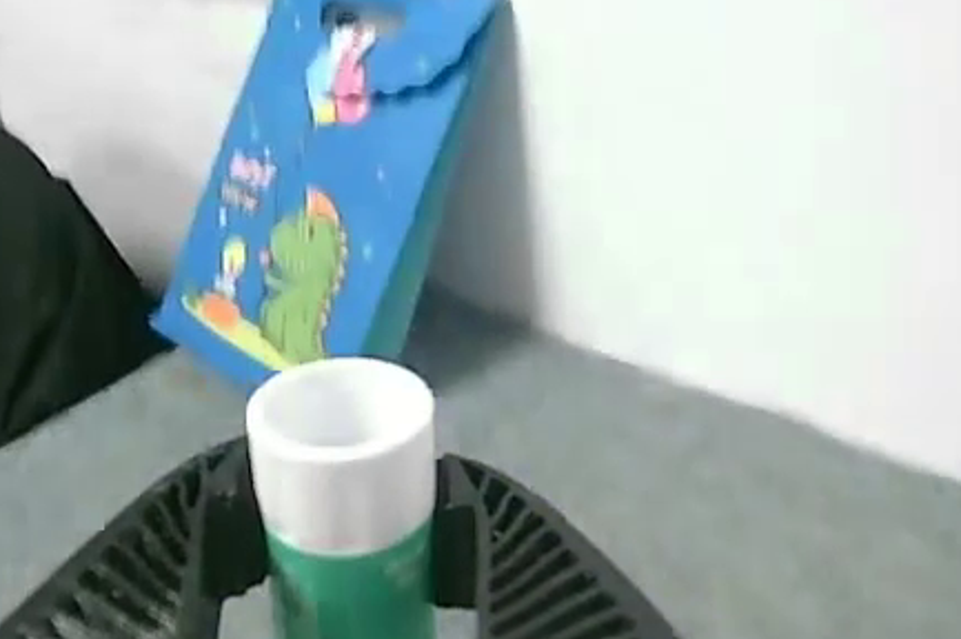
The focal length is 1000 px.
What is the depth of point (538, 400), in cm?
57.7
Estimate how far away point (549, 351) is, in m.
0.616
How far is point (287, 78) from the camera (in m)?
0.647
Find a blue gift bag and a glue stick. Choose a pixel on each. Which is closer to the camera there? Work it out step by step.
Blue gift bag: pixel (334, 174), depth ≈ 60.4 cm
Glue stick: pixel (340, 626), depth ≈ 11.7 cm
Compare the depths: 11.7 < 60.4
Closer: glue stick
